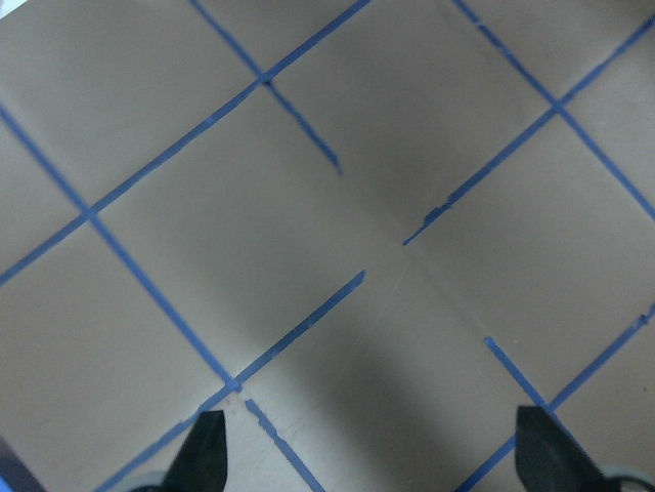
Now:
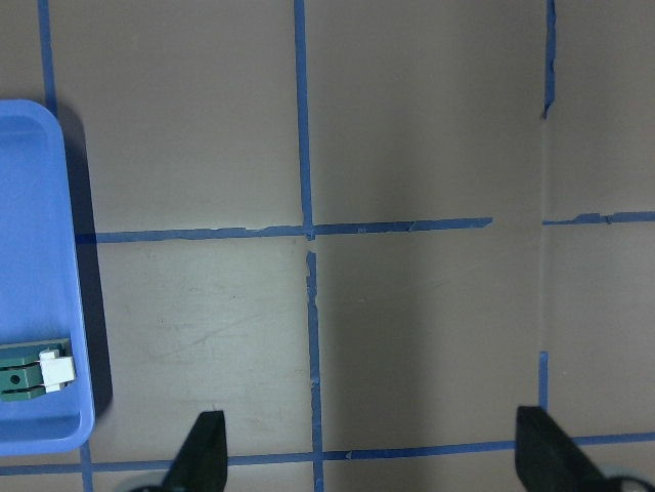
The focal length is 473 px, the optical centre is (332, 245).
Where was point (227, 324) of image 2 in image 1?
hidden
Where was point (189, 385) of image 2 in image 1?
out of view
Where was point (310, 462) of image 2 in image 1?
out of view
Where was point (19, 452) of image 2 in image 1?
out of view
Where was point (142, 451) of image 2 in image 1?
out of view
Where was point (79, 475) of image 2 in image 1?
out of view
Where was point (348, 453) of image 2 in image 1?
out of view
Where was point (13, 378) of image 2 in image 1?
out of view
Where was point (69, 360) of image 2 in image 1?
out of view
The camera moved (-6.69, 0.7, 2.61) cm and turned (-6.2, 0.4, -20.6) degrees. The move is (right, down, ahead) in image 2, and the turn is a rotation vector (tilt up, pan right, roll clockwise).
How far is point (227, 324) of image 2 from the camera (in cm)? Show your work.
Same point in image 1: hidden, so can't triangulate
Depth by eye ≈ 48.3 cm
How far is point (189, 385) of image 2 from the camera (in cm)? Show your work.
Same point in image 1: out of view, so can't triangulate
Depth by eye ≈ 48.8 cm
